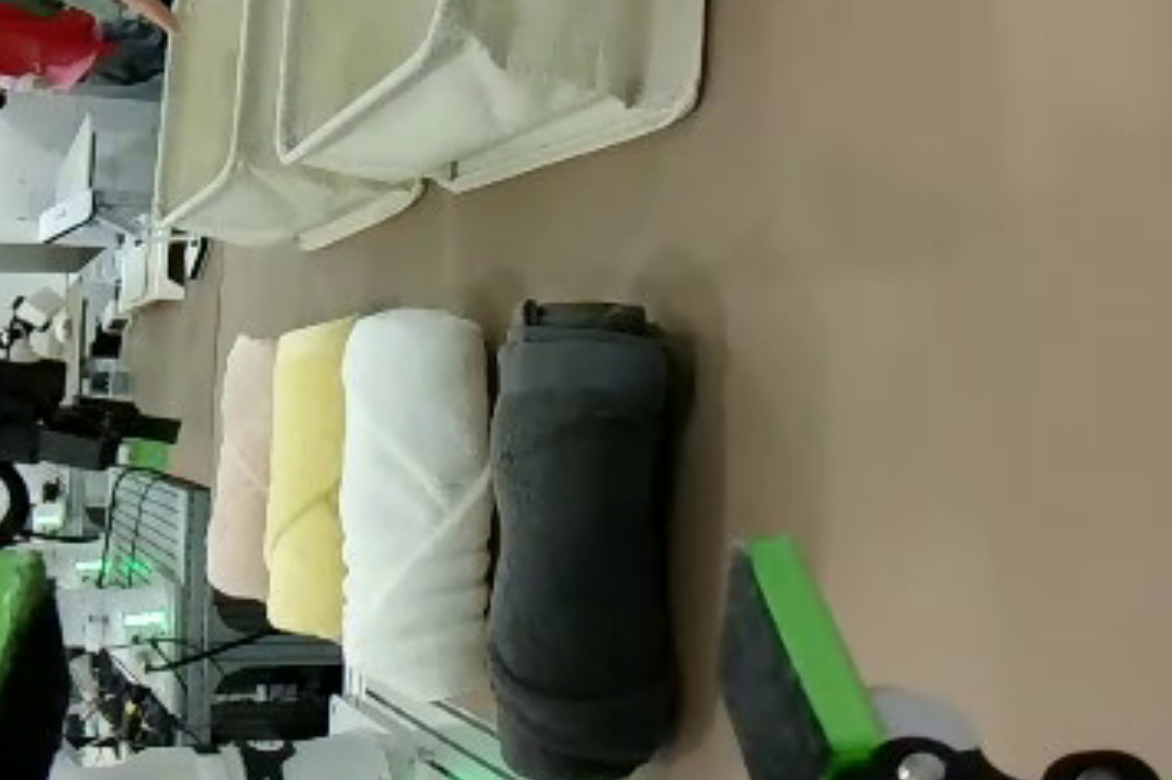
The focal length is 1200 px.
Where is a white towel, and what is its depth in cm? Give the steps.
Location: (416, 488)
Opposite edges: (416, 311), (416, 696)
Span in the image = 696 - 311 = 385 px
Real span ~ 21.3 cm
Distance = focal length * real span / span in the image = 1200 * 21.3 / 385 = 66.4 cm
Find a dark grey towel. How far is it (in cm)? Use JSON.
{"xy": [584, 643], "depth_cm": 46.9}
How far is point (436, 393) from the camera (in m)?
0.650
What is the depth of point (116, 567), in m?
2.792
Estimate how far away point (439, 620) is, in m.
0.631
